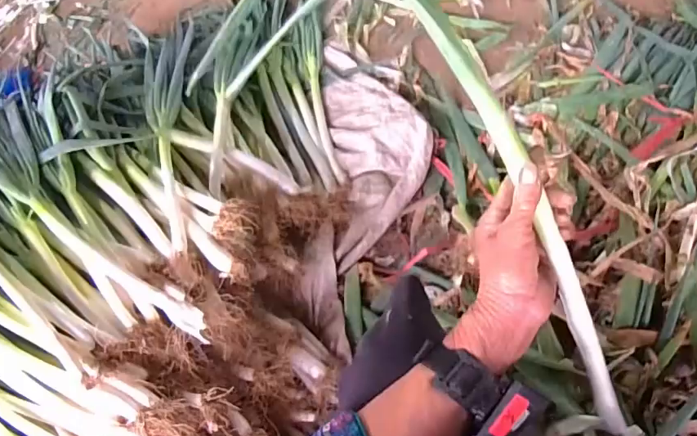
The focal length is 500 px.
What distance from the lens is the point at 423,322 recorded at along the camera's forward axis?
17.76 inches

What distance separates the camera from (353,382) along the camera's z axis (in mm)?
439

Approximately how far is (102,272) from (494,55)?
3.374 ft

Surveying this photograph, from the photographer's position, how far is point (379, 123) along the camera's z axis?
1064mm

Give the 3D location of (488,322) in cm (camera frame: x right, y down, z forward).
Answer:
(10.5, 8.1, 36.6)

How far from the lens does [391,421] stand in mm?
359

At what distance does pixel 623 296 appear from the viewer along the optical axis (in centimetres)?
71.6

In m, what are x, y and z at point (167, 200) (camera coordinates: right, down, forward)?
(-0.304, -0.027, 0.797)

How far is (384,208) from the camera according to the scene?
3.263ft

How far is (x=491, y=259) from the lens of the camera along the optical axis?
38.2cm

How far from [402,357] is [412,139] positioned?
2.239ft

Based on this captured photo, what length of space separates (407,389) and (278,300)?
0.59 meters

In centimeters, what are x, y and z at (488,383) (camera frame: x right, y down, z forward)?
(10.3, 12.8, 36.0)

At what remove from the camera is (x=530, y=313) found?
0.37m

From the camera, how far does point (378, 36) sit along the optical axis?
1.27 metres
